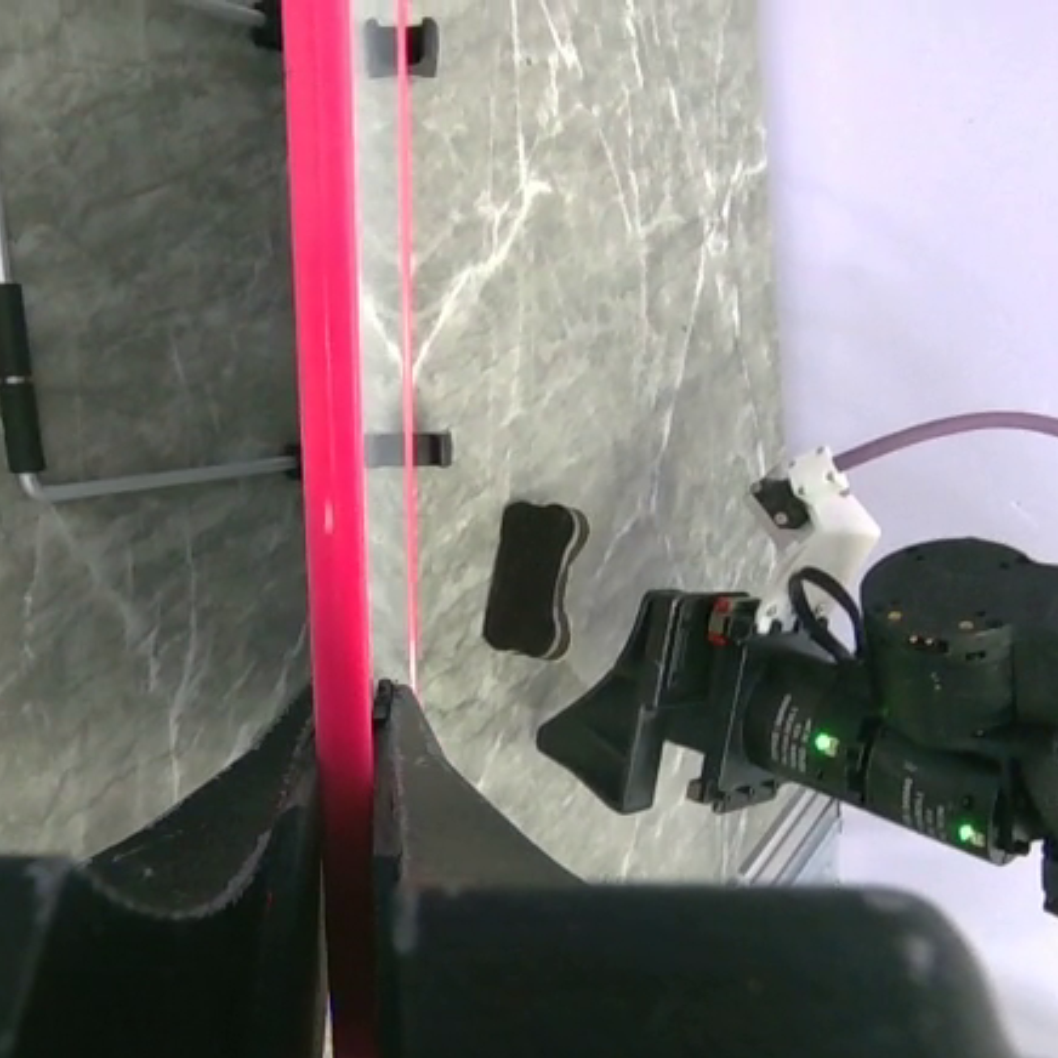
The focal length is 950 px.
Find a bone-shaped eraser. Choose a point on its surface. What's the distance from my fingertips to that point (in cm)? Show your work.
Where the fingertips would meet: at (361, 701), depth ≈ 14.9 cm
Bone-shaped eraser: at (530, 581), depth ≈ 44.0 cm
Ahead = object depth - fingertip depth = 44.0 - 14.9 = 29.1 cm
Right of the fingertips ≈ 6.6 cm
Down from the fingertips ≈ -2.1 cm
Distance = √(ahead² + right² + down²) = √(29.1² + 6.6² + (-2.1)²) = 29.9 cm
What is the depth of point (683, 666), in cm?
40.8
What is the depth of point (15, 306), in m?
0.272
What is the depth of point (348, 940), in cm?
11.1
